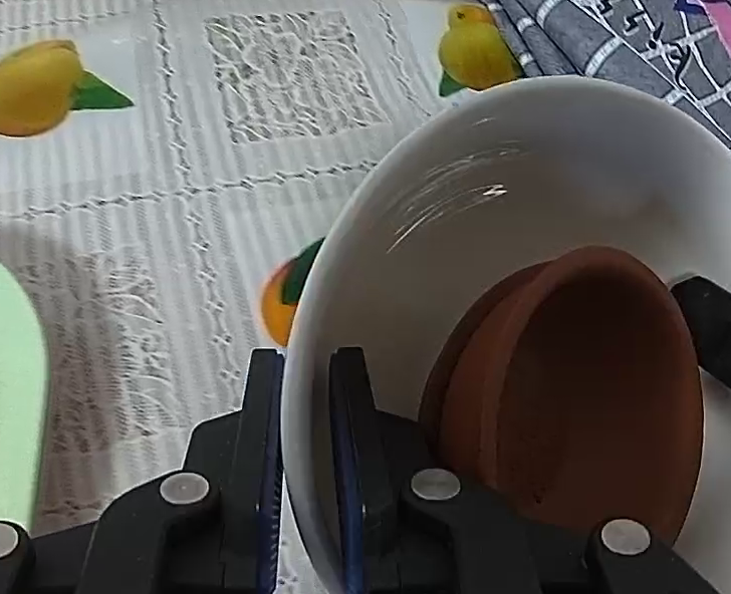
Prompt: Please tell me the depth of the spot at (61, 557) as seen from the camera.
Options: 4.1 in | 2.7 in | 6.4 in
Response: 2.7 in

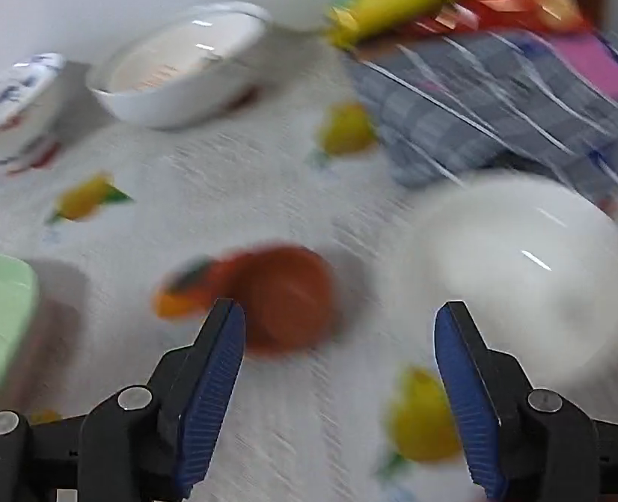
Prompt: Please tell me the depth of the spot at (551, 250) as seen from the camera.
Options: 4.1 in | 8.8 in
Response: 8.8 in

